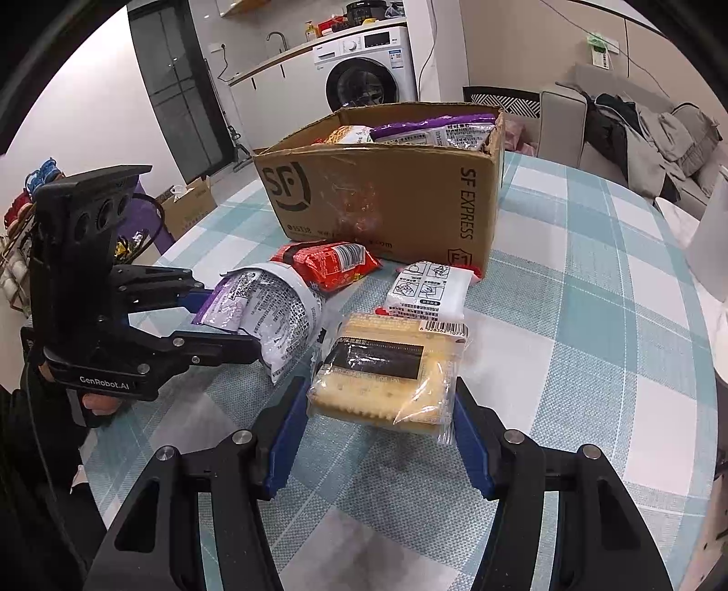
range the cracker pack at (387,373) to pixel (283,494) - 0.096 meters
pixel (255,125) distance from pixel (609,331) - 2.795 meters
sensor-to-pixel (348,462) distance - 0.137 meters
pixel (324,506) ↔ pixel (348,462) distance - 0.030 meters
